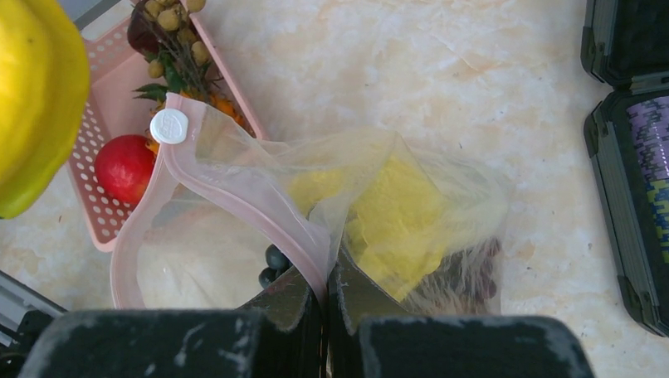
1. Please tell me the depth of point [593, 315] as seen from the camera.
Somewhere near 329 millimetres.
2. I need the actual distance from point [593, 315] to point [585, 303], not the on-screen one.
Around 12 millimetres, point to point.
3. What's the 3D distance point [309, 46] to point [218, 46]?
It's about 129 millimetres.
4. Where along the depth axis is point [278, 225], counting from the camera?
The camera is 116 millimetres from point [278, 225].
